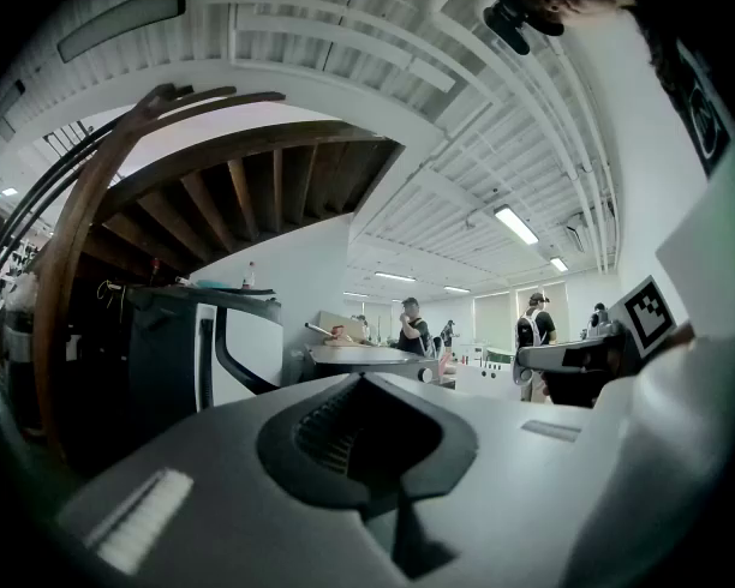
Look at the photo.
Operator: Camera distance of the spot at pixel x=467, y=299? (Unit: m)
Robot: 6.00 m.
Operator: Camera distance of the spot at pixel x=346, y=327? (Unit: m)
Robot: 2.16 m.
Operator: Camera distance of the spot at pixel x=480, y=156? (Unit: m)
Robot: 1.35 m.
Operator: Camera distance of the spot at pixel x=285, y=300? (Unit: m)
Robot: 1.96 m.
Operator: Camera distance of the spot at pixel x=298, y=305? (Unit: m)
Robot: 2.03 m.
